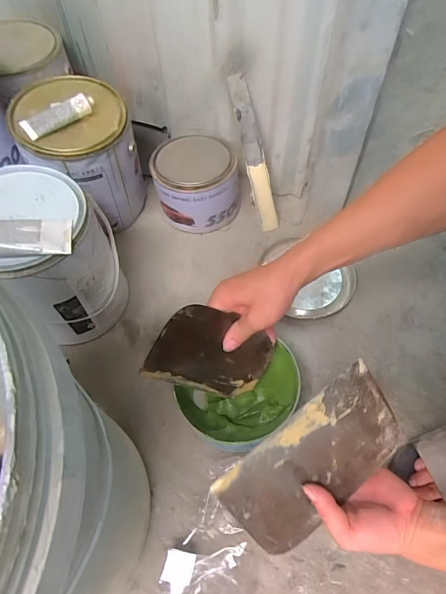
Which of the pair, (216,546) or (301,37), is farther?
(301,37)

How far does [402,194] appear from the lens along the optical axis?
0.361m

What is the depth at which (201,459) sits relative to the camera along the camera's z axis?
466mm

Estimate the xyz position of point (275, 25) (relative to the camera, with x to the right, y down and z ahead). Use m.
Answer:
(0.069, -0.333, 0.527)

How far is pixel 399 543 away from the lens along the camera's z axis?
306mm

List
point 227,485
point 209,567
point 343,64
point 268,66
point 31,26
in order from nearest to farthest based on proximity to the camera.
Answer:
point 227,485, point 209,567, point 343,64, point 268,66, point 31,26

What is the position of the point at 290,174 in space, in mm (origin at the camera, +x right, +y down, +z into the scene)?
(117, -199, 670)

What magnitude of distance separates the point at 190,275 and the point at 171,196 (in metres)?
0.121

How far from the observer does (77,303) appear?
50.1 centimetres

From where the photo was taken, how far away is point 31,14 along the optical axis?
71.6 centimetres

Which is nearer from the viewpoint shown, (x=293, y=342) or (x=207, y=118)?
(x=293, y=342)

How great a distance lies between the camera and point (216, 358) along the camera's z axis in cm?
45.6

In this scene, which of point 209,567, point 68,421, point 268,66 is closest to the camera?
point 68,421

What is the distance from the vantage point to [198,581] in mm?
389

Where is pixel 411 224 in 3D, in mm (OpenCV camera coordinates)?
(181, -67, 362)

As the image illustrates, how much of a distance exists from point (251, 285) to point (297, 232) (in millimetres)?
284

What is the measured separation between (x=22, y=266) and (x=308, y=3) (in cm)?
44.9

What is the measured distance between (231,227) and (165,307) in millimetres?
181

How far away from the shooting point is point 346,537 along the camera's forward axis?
1.022ft

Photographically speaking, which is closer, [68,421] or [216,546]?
[68,421]

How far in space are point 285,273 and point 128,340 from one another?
0.914 feet

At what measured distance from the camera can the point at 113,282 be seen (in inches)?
21.32

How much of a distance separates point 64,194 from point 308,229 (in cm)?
38.1
